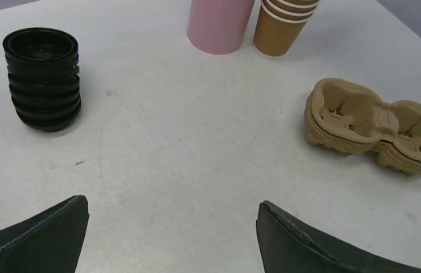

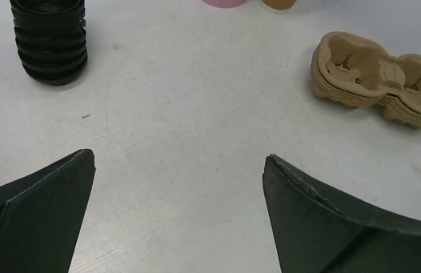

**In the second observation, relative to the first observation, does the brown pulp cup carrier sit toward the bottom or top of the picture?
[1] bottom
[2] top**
2

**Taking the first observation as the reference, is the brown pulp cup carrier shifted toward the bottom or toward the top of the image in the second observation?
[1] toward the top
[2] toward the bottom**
1

